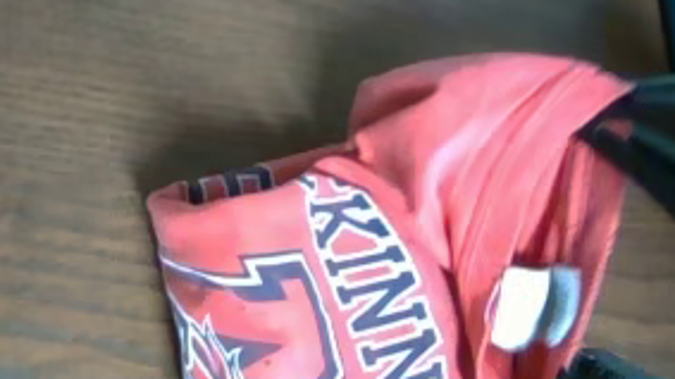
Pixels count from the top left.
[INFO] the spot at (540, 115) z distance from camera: 33.8 centimeters
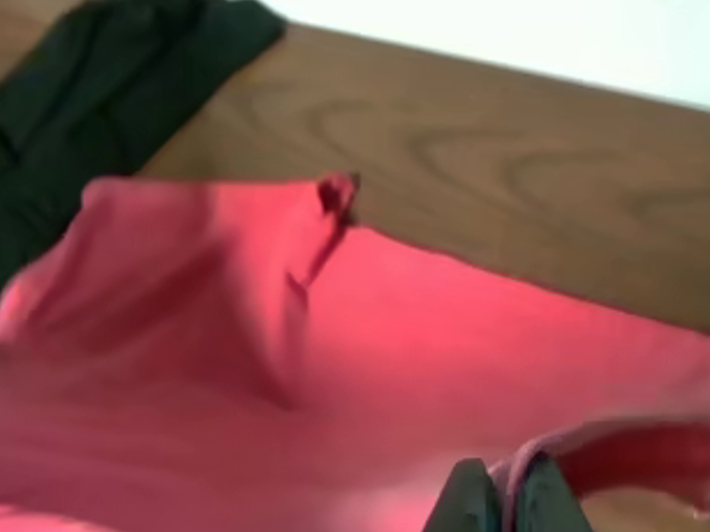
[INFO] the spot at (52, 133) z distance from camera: 79.9 centimeters
